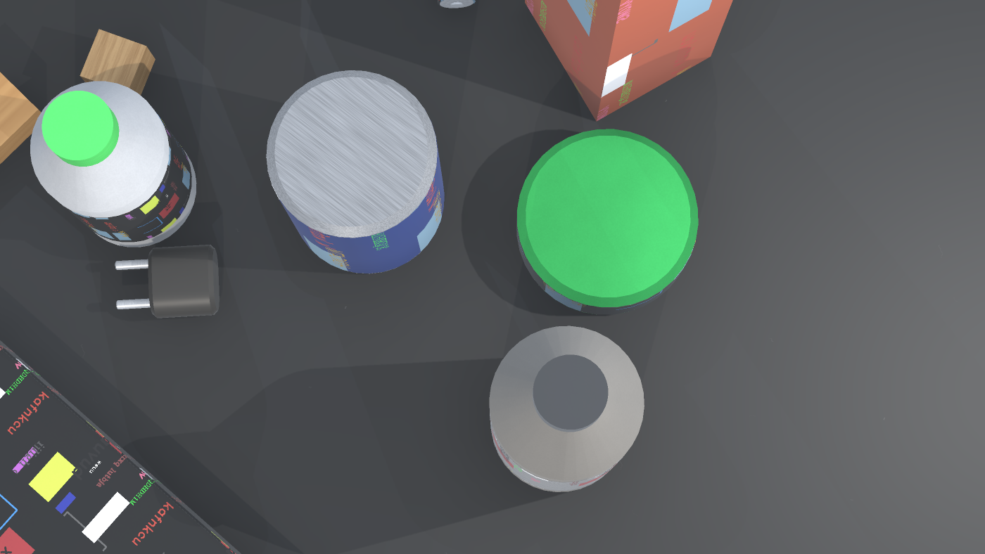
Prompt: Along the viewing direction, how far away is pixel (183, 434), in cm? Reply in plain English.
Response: Maybe 94.9 centimetres.

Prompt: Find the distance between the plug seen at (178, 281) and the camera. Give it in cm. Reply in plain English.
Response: About 93.8 centimetres.

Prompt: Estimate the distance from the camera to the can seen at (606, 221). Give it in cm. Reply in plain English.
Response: It's 92.8 centimetres away.

